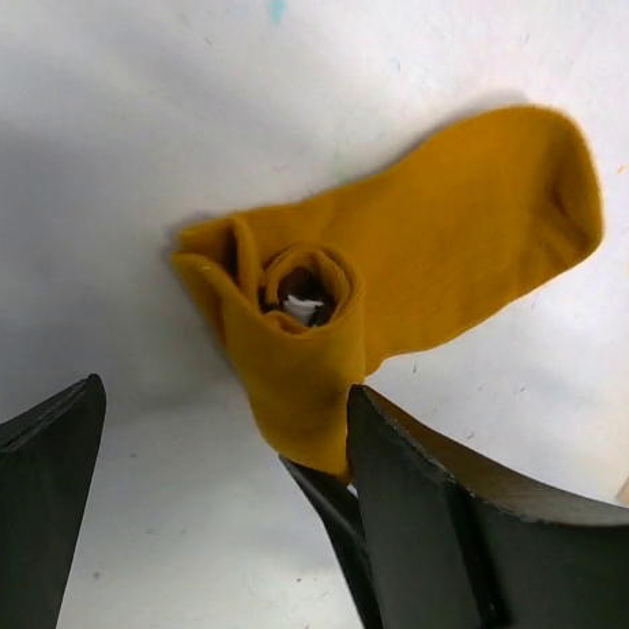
- To centre the mustard-orange sock seen at (452,245) in a zoomed-in view, which direction should the view window pan, left or right?
- right
- Reading this photo right to left, which comes first, the mustard-orange sock seen at (452,245) or the loose roll seen at (296,289)?
- the mustard-orange sock
